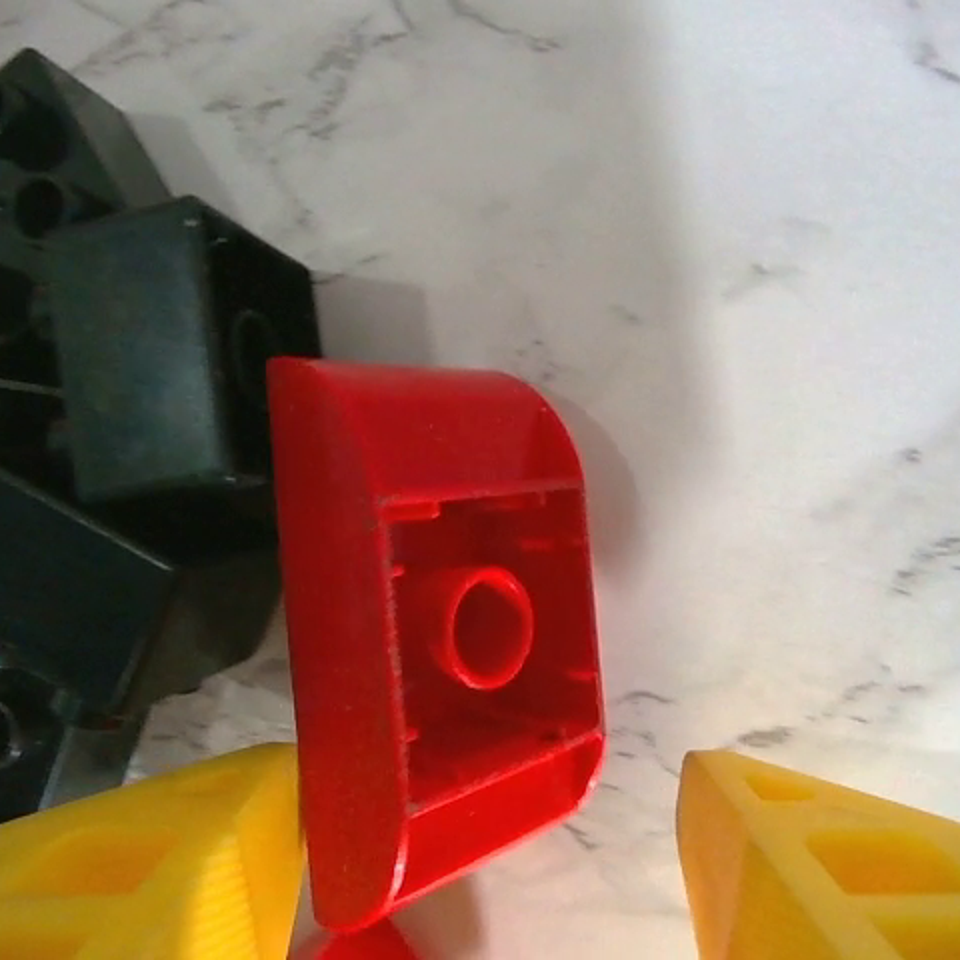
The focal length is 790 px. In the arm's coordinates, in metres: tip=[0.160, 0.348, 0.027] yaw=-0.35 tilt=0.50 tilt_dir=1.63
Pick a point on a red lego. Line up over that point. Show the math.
Red lego: at (453, 641)
Going straight down, the gripper lands at: (494, 790)
Offset right in the image ~ -0.002 m
Offset up in the image ~ 0.020 m
Image right, in the arm's axes = (cos(yaw), sin(yaw)) = (cos(-0.35), sin(-0.35)) = (0.939, -0.343)
Image up, in the arm's axes = (-sin(yaw), cos(yaw)) = (0.343, 0.939)
Move = offset right * image right + offset up * image up = -0.002 * (0.939, -0.343) + 0.020 * (0.343, 0.939) = (0.005, 0.019) m
Target = tip + move = (0.160, 0.348) + (0.005, 0.019) = (0.165, 0.367) m
Distance to move = sqrt(0.005**2 + 0.019**2) = 0.01965 m
Lined up before the move (within 0.02 m)? 0.01965 < 0.02, so yes
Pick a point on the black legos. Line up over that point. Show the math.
Black legos: at (113, 383)
Going straight down, the gripper lands at: (494, 790)
Offset right in the image ~ -0.038 m
Offset up in the image ~ 0.047 m
Image right, in the arm's axes = (cos(yaw), sin(yaw)) = (cos(-0.35), sin(-0.35)) = (0.939, -0.343)
Image up, in the arm's axes = (-sin(yaw), cos(yaw)) = (0.343, 0.939)
Move = offset right * image right + offset up * image up = -0.038 * (0.939, -0.343) + 0.047 * (0.343, 0.939) = (-0.020, 0.057) m
Target = tip + move = (0.160, 0.348) + (-0.020, 0.057) = (0.140, 0.405) m
Distance to move = sqrt((-0.020)**2 + 0.057**2) = 0.060 m
Lined up before the move (within 0.02 m)? 0.060 >= 0.02, so no
